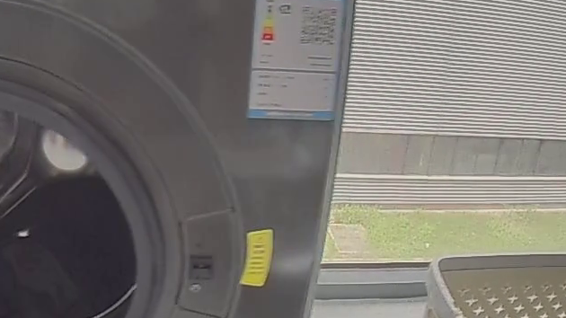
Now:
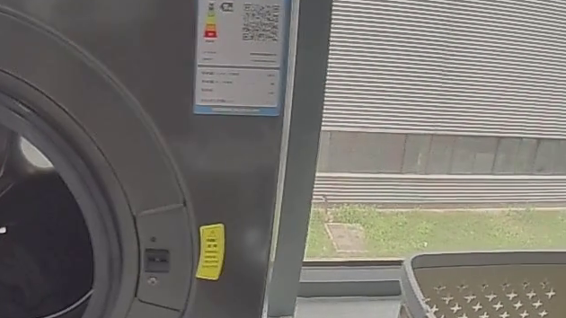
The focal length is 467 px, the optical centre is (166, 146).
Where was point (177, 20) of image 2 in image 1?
[233, 22]
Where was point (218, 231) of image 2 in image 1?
[266, 237]
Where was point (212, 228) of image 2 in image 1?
[260, 234]
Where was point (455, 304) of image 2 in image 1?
[478, 306]
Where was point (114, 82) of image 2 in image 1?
[166, 85]
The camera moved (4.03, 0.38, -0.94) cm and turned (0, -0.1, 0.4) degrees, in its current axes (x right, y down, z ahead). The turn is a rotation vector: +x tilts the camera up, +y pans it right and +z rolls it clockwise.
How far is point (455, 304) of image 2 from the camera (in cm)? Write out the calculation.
Match in image 1: (478, 306)
Lens distortion: too large to triangulate
Depth ≈ 63.8 cm
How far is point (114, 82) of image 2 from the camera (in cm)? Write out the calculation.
Match in image 1: (166, 85)
Lens distortion: small
Corrected for the turn = (166, 85) rotated by (0, 0.1, -0.4) degrees = (166, 85)
Disparity in x = 166 − 114 = 52 px
Pixels from centre = 166 − 166 = 0 px
Depth = (focal length × move right − pixels from centre × move ahead) / disparity = (467 × 4.03 − 0 × (-0.94)) / 52 = (1882.01 − 0) / 52 = 1882.01 / 52 = 36.2 cm
